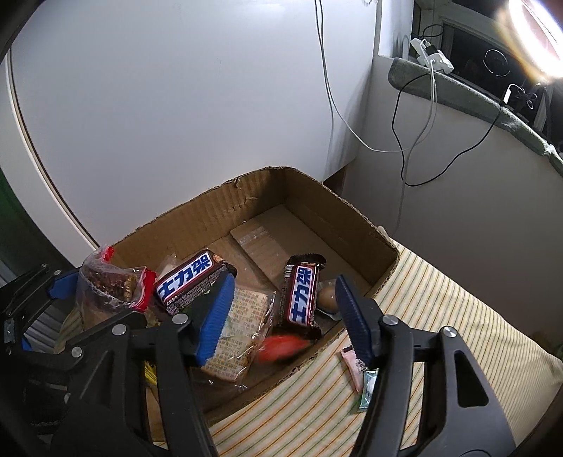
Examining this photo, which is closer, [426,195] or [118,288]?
[118,288]

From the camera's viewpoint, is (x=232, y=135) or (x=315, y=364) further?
(x=232, y=135)

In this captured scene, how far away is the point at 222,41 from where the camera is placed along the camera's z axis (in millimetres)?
169

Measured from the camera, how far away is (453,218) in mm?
439

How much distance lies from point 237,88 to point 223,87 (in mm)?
21

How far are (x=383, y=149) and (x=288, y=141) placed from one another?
299mm

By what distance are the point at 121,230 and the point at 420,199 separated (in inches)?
24.95

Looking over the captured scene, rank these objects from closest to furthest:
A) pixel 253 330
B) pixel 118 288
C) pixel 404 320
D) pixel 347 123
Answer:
pixel 118 288 → pixel 253 330 → pixel 404 320 → pixel 347 123

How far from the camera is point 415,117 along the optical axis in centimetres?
38.7

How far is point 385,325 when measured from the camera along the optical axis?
6.7 cm

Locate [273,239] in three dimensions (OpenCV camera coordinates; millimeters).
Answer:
(-11, 19, 240)

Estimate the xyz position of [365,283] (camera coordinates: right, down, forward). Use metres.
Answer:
(0.083, 0.062, 0.204)

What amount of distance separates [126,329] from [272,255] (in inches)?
6.81

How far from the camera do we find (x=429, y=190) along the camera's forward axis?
1.520 feet

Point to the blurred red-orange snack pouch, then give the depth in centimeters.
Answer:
(282, 347), 13.7 centimeters

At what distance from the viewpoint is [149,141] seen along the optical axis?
18.4cm

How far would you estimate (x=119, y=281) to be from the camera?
96mm

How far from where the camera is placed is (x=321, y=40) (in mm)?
255
